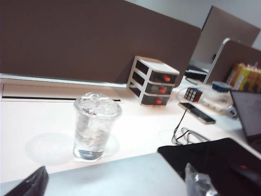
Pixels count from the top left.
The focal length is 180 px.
| the cup at pixel 95,127/the spot at pixel 129,130 farther from lens | The spot at pixel 129,130. |
| the spot at pixel 19,103 depth (from camera) | 502 millimetres. |
| depth gap the spot at pixel 184,43 vs the spot at pixel 153,104 | 123 millimetres. |
| the spot at pixel 100,10 distance from viewpoint | 629 millimetres. |
| distance camera to the spot at pixel 42,10 | 556 millimetres. |
| lens-to-spot at pixel 45,148 distance | 389 millimetres. |
